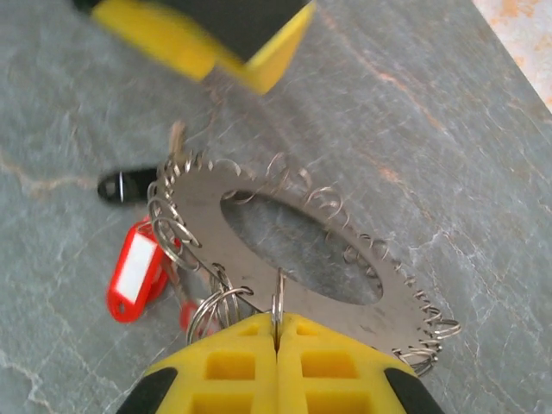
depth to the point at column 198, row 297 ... 6.9 in
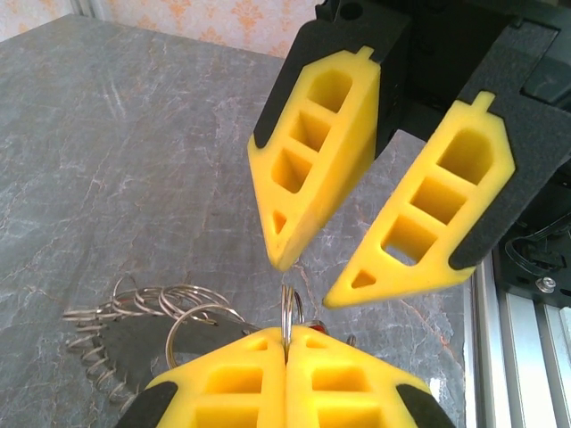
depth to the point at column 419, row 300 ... 11.2 in
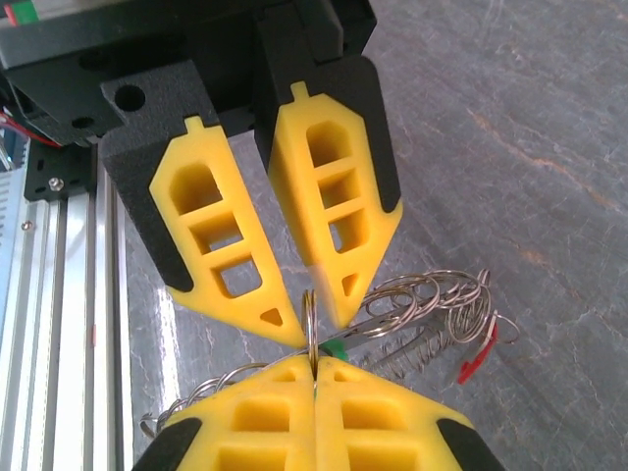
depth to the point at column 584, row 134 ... 16.0 in
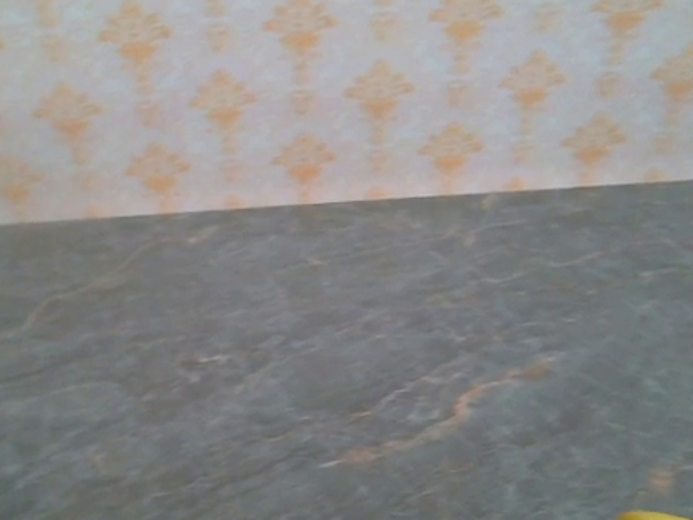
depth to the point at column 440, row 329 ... 18.2 in
